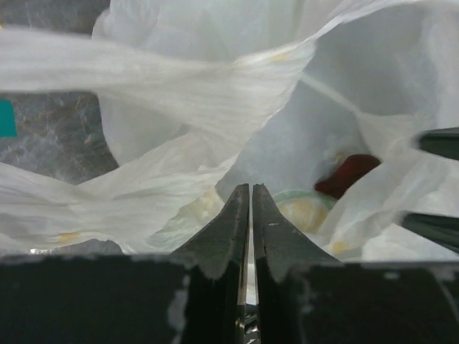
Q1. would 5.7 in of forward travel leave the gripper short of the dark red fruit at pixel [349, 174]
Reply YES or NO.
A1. NO

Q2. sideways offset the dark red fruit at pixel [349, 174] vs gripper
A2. Right: 3.6 in

